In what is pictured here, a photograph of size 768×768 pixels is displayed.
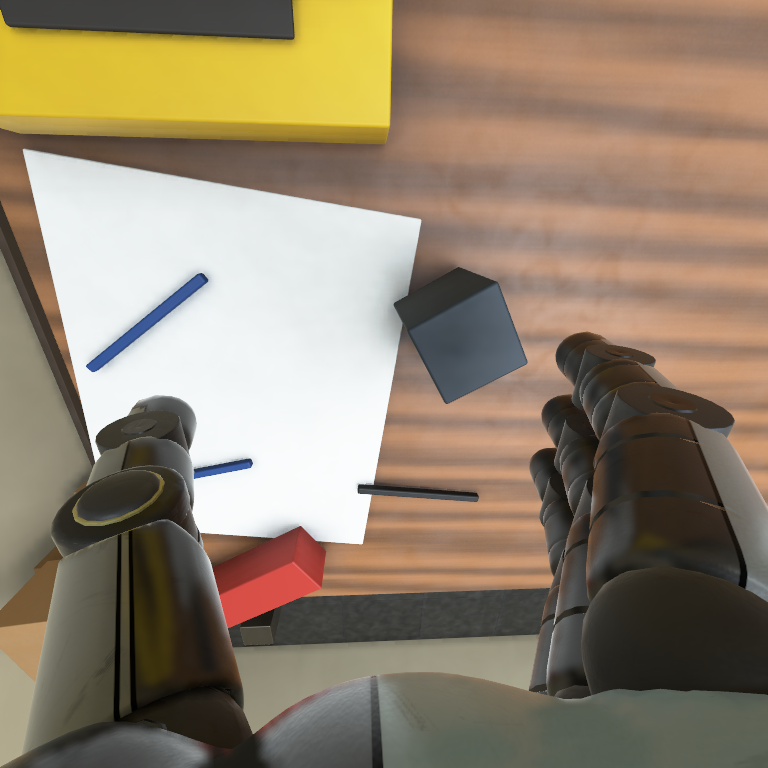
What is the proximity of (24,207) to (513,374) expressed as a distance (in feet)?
1.299

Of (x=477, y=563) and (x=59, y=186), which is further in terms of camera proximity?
(x=477, y=563)

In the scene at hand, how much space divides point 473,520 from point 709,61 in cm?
41.6

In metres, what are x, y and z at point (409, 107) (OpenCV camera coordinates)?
(0.017, -0.184, 0.227)

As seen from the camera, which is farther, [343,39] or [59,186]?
[59,186]

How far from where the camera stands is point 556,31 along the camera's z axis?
214 mm

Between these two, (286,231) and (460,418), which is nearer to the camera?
(286,231)

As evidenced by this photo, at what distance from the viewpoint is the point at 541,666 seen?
0.090m

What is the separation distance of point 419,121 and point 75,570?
0.283 m

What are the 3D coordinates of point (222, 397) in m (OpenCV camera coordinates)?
(-0.144, 0.012, 0.305)

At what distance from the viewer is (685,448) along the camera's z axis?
6.5 cm

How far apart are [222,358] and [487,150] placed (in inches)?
10.18

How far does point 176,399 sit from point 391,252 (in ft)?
0.600

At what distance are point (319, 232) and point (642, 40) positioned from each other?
0.792ft

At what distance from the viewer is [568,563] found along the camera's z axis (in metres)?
0.086

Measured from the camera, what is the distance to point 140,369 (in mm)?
290

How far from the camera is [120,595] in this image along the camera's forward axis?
65mm

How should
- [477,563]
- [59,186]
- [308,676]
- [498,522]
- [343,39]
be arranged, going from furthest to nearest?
[308,676] → [477,563] → [498,522] → [59,186] → [343,39]

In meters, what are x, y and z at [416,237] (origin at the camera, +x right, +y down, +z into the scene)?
(0.025, -0.111, 0.258)

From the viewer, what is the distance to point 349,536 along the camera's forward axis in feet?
1.258

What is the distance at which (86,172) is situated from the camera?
0.757 ft

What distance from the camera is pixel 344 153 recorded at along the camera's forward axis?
0.773 feet

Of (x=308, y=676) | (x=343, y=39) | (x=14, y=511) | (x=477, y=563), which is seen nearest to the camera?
(x=343, y=39)
